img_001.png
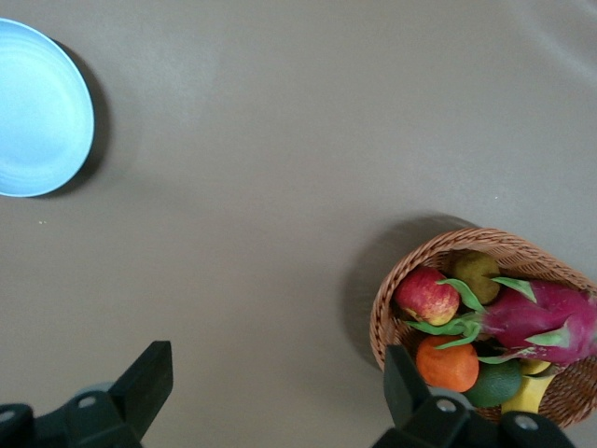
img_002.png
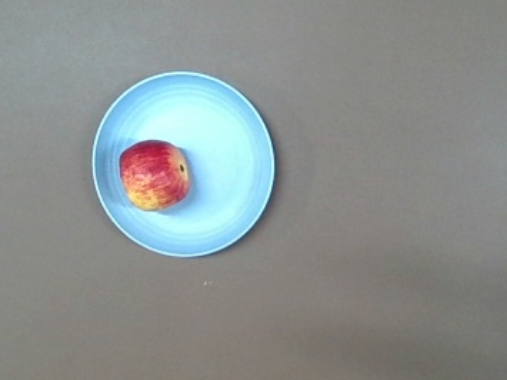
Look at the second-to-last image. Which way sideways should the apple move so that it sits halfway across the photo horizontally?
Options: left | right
left
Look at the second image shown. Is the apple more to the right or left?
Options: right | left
left
